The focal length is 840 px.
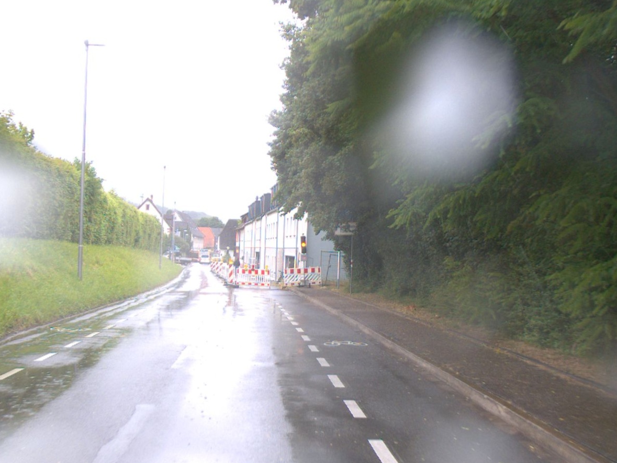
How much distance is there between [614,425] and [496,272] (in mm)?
9779

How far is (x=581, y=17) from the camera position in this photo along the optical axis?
6676mm

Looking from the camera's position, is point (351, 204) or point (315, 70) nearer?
point (315, 70)

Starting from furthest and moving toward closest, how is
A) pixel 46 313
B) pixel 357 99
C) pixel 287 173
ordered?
pixel 287 173
pixel 46 313
pixel 357 99

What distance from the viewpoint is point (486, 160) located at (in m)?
14.7

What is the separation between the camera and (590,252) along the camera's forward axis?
11.4m

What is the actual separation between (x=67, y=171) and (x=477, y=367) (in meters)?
31.3

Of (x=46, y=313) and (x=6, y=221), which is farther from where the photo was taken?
(x=6, y=221)

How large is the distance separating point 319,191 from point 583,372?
18.6 m

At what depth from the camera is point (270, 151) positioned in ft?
126

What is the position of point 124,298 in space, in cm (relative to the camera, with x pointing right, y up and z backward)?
(-671, -233, -3059)

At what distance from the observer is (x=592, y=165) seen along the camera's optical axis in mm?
11256

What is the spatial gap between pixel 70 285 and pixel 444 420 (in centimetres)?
1898

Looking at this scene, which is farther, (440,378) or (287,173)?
(287,173)

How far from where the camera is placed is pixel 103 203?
5276cm

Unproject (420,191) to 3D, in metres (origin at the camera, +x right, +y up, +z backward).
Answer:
(2.36, 0.80, -17.89)

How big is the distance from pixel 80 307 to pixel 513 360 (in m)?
14.1

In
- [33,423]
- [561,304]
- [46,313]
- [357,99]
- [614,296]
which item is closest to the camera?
[33,423]

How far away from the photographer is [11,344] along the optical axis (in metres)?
16.1

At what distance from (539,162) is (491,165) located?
3.09 metres

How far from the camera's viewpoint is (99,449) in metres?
6.68

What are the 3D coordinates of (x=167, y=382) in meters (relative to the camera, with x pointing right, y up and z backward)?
(-1.73, -1.75, -10.24)

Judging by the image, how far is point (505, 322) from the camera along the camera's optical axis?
49.8 feet
